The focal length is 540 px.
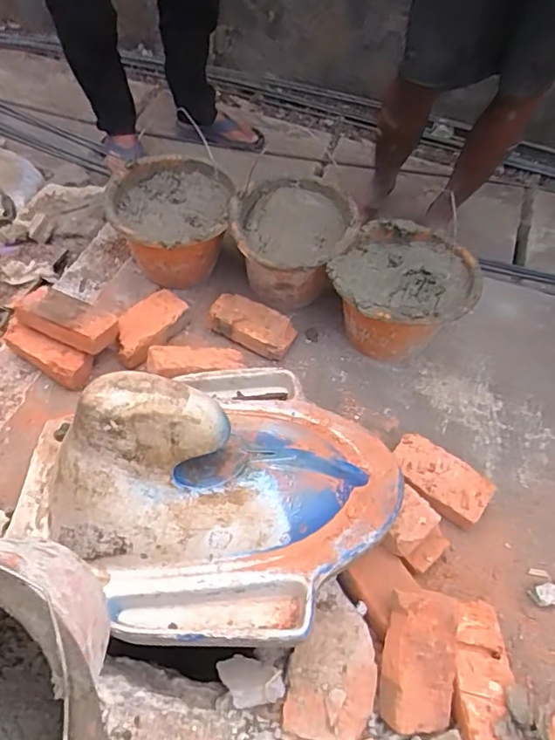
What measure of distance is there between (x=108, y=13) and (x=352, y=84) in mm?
951

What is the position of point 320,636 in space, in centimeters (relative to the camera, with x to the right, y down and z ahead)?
(5.6, 34.3, 69.6)

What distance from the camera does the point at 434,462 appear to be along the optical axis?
2.847 ft

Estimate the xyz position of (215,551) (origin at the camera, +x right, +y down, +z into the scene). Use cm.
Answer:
(-7.5, 21.9, 65.2)

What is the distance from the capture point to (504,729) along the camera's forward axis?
0.65 metres

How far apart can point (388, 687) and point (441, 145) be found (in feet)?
5.90

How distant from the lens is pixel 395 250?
3.331 feet

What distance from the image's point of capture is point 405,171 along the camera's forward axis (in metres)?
1.72

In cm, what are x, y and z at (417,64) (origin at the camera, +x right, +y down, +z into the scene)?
(27.0, -59.0, 104.3)

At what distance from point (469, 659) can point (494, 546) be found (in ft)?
0.67

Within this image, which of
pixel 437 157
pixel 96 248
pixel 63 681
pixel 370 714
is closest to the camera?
pixel 63 681

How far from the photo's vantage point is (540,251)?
62.99 inches

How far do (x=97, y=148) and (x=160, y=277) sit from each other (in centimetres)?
78.8

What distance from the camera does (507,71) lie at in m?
1.08

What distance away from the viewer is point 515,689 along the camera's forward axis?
2.222 ft

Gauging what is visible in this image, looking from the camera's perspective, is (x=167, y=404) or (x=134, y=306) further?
(x=134, y=306)

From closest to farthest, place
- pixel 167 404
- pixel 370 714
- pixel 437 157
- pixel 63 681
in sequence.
pixel 63 681
pixel 167 404
pixel 370 714
pixel 437 157

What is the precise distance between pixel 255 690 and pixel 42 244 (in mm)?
1018

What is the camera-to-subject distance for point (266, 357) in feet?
3.38

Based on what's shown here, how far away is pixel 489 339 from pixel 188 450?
0.74m

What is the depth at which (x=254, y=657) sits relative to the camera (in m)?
0.69

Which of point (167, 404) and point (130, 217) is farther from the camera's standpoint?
point (130, 217)

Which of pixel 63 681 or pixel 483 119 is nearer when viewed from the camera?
pixel 63 681
